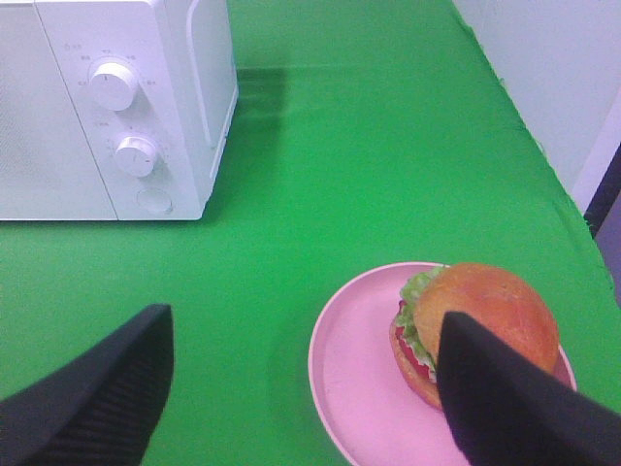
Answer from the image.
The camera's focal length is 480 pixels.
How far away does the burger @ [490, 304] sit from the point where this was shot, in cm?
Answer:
Approximately 34.1 centimeters.
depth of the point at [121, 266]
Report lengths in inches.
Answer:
Looks like 20.1 inches.
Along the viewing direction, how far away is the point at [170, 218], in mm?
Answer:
I'd estimate 539 millimeters.
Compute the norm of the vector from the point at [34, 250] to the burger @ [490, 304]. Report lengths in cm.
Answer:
46.5 centimeters or so.
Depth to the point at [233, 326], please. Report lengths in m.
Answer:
The camera is 0.451 meters from the point at [233, 326].
